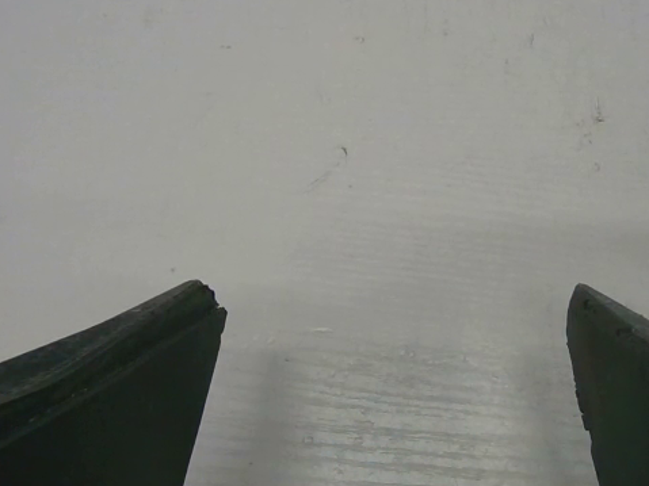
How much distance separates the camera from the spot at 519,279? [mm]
188 millimeters, roughly.

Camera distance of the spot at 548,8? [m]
0.236 meters, roughly.

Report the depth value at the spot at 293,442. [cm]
Somewhere near 17.8 centimeters.

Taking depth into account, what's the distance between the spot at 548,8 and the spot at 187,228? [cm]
The distance is about 17.2 centimeters.

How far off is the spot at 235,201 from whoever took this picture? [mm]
Approximately 217 millimeters.

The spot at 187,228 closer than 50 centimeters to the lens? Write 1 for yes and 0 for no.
1

